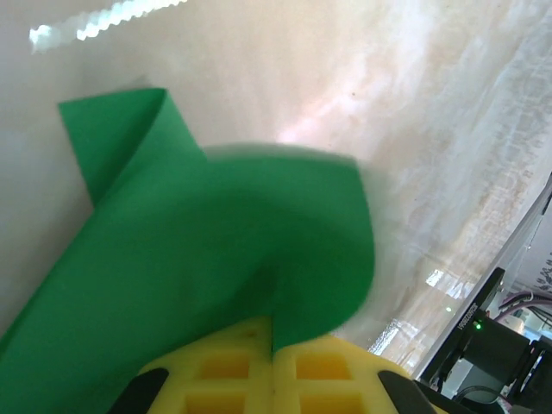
Check whether the small green light located at 478,326 lies at a greater depth than the spot at pixel 449,222. (Y/N) Y
Need depth of the paper plane located at 215,250 from the camera. [mm] Roughly is fine. Spell it out. seventy-seven millimetres
Need depth of the pale marbled tabletop located at 431,128 from the camera. [mm] Roughly is fine. Spell it out. one hundred thirty-seven millimetres
What's the z-distance of the spot at pixel 192,211 from the camera? [mm] Roughly is fine. Spell it out. sixty-nine millimetres
What's the camera depth reading for the spot at pixel 484,166? [mm] Roughly is fine. Spell it out. two hundred fifteen millimetres
